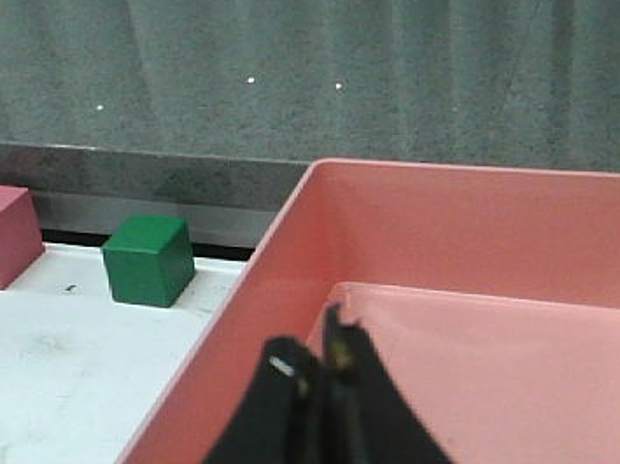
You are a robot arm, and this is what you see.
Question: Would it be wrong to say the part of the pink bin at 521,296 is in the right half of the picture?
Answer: No.

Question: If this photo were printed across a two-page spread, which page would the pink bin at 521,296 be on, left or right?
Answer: Right.

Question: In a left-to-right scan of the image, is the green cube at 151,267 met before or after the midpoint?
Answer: Before.

